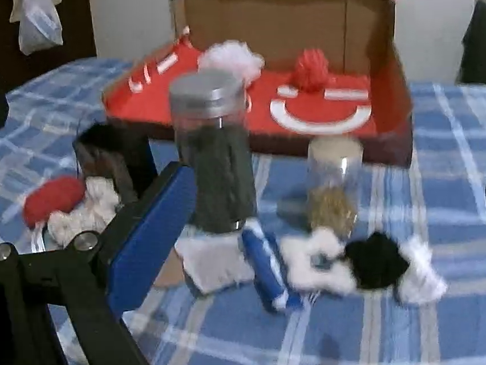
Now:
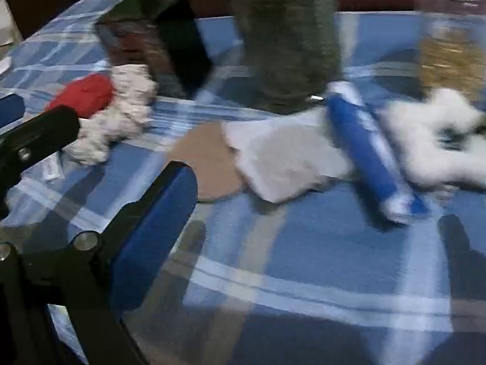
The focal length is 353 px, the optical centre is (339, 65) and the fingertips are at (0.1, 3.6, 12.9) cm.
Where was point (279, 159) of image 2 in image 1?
[210, 266]
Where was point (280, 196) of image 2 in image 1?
[209, 289]
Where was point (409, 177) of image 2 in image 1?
[290, 286]
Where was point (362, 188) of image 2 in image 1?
[261, 289]
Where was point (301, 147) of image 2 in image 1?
[224, 260]
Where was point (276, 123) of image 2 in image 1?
[208, 240]
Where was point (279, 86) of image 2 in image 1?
[210, 215]
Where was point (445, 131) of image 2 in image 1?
[318, 256]
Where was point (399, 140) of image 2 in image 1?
[286, 262]
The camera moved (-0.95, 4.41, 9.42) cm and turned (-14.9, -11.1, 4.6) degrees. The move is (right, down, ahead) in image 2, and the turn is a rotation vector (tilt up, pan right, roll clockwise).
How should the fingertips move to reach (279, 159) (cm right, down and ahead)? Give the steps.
Match in image 1: (210, 266)
Lens distortion: too large to triangulate
Estimated depth ≈ 15.5 cm
Right of the camera ≈ -2.7 cm
Down from the camera ≈ 4.3 cm
From the fingertips = (right, down, depth) - fingertips = (-2.7, 4.3, 15.5) - (0.1, 3.6, 12.9) = (-2.8, 0.7, 2.6) cm
Would closing now pinch that exact spot? no
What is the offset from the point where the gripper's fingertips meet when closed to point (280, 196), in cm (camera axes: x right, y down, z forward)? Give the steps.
Match in image 1: (209, 289)
Lens distortion: too large to triangulate
Estimated depth ≈ 14.3 cm
Right of the camera ≈ -2.5 cm
Down from the camera ≈ 5.6 cm
From the fingertips = (right, down, depth) - fingertips = (-2.5, 5.6, 14.3) - (0.1, 3.6, 12.9) = (-2.6, 2.0, 1.4) cm
Would closing now pinch that exact spot? no
